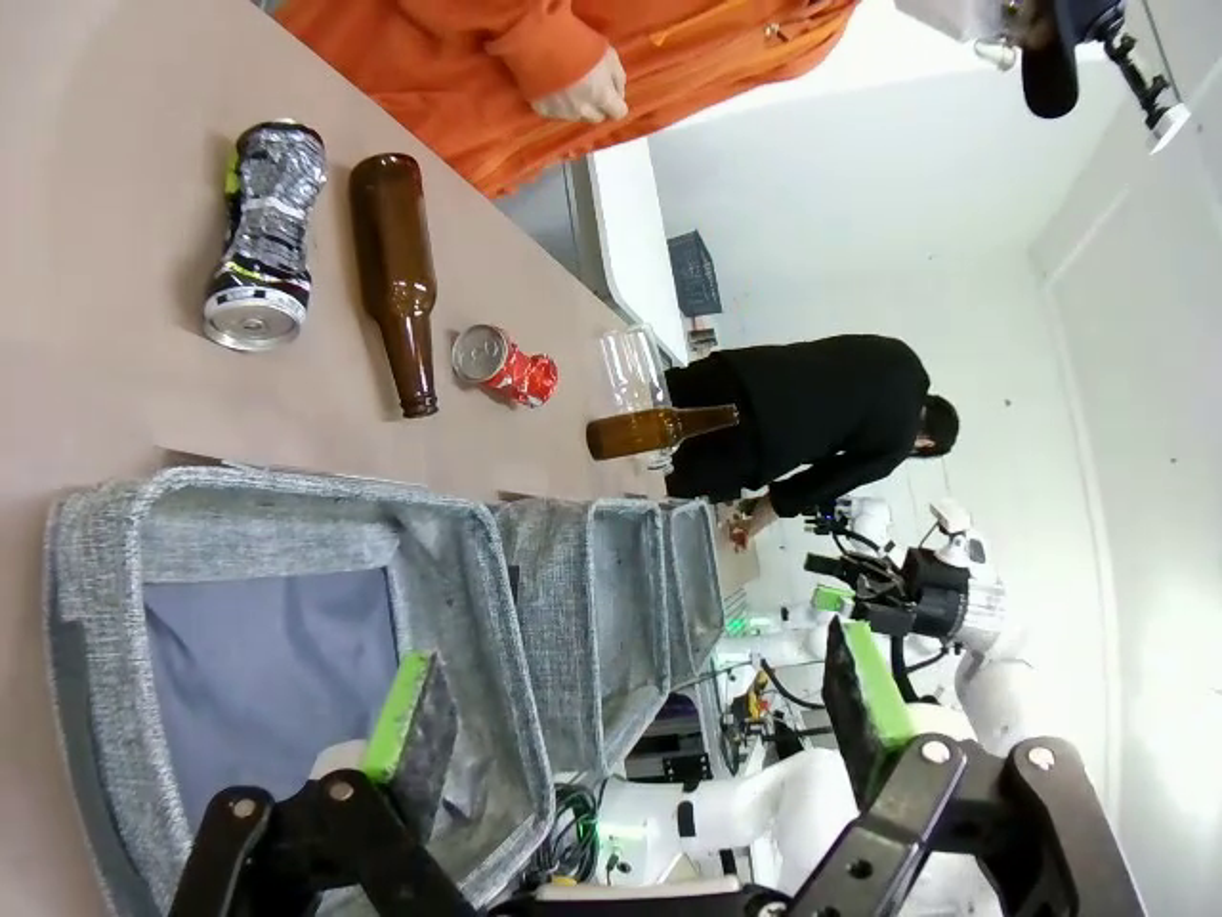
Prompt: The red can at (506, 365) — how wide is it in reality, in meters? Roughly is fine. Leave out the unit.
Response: 0.06

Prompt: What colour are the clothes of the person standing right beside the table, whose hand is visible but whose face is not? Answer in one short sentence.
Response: Their clothes are orange.

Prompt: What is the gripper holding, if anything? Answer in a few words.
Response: Nothing, it's empty.

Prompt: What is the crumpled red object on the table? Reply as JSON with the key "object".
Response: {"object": "can"}

